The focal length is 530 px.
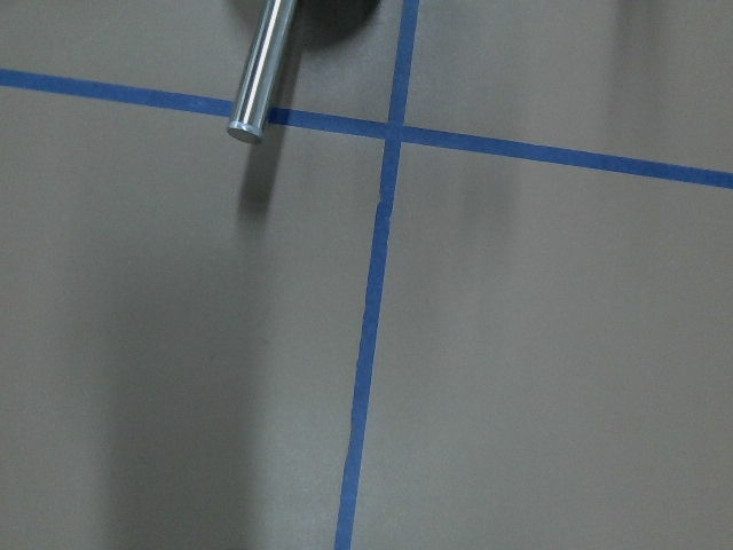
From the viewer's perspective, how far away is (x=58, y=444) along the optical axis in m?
0.313

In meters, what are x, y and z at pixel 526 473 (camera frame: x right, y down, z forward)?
(0.100, 0.127, 0.334)

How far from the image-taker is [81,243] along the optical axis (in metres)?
0.314

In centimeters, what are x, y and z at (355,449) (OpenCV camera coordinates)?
(-0.8, 10.9, 32.6)

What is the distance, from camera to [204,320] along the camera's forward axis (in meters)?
0.319

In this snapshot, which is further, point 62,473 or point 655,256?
point 655,256

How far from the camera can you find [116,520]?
31.5 cm

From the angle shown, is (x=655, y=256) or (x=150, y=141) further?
(x=655, y=256)

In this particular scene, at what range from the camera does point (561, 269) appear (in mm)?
336

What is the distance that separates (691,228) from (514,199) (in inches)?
4.68

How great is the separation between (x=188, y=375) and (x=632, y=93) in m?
0.331

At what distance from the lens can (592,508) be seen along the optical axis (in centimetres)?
33.7

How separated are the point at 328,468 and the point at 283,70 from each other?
0.245m

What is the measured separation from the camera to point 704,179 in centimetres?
34.4

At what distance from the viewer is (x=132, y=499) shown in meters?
0.315

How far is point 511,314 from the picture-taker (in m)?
0.334

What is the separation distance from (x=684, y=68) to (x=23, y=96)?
0.412 metres

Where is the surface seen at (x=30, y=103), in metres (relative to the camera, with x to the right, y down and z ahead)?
(-0.200, -0.101, 0.313)

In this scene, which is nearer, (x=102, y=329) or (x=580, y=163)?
(x=102, y=329)

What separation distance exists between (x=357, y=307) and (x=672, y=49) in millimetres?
264

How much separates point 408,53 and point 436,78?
2.4 cm
